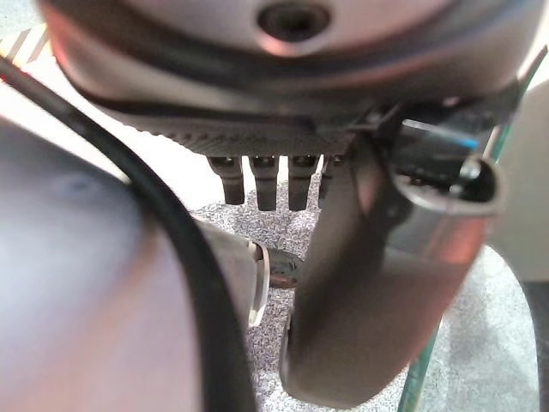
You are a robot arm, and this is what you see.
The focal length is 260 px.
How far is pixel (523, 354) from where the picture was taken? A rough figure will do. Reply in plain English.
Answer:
From the viewpoint of this photo, pixel (523, 354) is 52 cm away.
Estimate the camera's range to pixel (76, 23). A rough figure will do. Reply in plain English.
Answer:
Relative to the camera, pixel (76, 23) sits at a depth of 5 cm.
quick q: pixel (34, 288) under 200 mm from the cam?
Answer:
yes
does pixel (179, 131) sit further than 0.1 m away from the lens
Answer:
no
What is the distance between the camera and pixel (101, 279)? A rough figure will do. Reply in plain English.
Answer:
The distance between the lens and pixel (101, 279) is 10 cm.
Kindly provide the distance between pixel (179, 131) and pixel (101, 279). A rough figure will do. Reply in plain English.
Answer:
Pixel (179, 131) and pixel (101, 279) are 7 cm apart.
